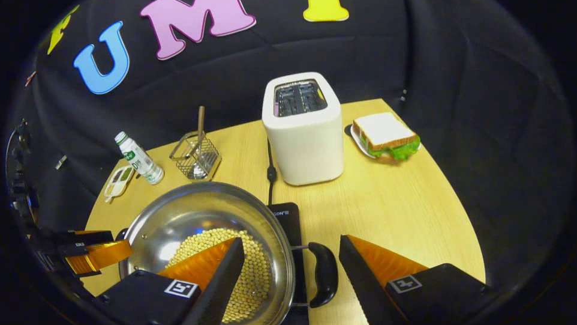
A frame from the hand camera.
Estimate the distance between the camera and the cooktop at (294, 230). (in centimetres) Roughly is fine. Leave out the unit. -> 26
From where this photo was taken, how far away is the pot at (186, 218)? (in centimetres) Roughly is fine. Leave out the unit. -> 26
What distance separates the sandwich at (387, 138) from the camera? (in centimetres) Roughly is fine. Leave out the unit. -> 33
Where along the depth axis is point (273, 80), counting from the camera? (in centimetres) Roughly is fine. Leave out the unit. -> 40
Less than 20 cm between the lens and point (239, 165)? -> no
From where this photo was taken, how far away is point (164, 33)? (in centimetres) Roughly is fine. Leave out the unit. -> 40
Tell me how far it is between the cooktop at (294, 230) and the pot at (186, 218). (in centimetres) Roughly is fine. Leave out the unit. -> 17
